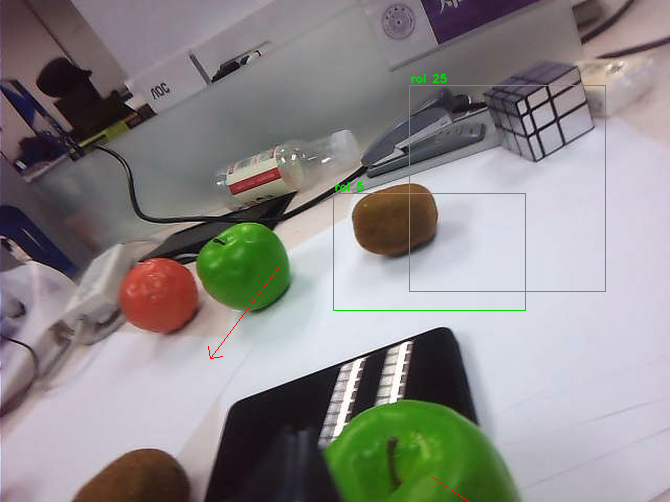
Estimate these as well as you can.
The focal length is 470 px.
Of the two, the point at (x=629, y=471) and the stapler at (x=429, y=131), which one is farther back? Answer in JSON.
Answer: {"value": "stapler at (x=429, y=131)"}
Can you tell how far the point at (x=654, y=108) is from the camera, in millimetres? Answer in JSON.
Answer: {"value_mm": 379}
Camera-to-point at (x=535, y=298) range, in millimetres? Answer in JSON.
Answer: {"value_mm": 285}
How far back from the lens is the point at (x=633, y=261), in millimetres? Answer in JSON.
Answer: {"value_mm": 270}
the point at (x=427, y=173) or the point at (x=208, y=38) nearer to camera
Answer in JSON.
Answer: {"value": "point at (x=427, y=173)"}
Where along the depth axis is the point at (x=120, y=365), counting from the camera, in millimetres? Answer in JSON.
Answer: {"value_mm": 503}
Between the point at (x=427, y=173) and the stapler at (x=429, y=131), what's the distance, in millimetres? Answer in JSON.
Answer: {"value_mm": 44}
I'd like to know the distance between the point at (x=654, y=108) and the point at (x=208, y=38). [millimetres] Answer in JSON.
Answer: {"value_mm": 648}
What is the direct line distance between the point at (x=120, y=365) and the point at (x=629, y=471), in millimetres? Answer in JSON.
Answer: {"value_mm": 469}
